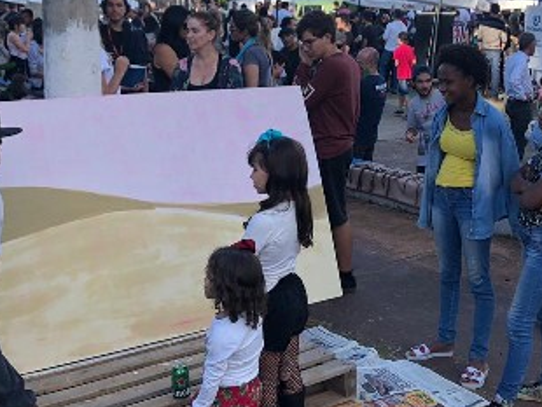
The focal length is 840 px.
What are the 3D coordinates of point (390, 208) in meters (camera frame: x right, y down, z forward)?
(1.11, 0.05, 7.73)

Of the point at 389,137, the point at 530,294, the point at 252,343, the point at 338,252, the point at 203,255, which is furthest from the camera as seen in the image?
the point at 389,137

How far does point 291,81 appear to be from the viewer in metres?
11.8

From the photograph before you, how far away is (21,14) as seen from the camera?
53.1 ft

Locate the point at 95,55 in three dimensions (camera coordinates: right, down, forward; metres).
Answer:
(-1.04, -0.88, 4.93)

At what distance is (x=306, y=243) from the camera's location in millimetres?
3232

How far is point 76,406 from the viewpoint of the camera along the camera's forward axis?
3.53m

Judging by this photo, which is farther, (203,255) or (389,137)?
(389,137)

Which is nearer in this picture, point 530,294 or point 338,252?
point 530,294

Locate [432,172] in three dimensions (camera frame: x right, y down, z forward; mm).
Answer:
(844, -165, 4348)

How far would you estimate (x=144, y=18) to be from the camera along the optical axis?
17.3 metres

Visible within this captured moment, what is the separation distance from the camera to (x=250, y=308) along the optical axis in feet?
9.65

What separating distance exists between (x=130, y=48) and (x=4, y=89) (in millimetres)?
1247

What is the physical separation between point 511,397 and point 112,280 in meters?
2.04

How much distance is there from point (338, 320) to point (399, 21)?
13252 mm

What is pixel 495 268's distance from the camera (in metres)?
6.07

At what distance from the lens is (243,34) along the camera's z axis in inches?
279

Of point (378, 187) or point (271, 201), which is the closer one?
point (271, 201)

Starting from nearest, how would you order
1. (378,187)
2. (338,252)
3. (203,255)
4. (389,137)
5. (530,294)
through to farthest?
(530,294) → (203,255) → (338,252) → (378,187) → (389,137)

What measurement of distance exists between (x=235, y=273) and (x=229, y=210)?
199 centimetres

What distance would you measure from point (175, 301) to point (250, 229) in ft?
4.98

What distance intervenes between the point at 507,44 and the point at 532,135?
13495 millimetres

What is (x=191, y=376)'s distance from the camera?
3.85 m
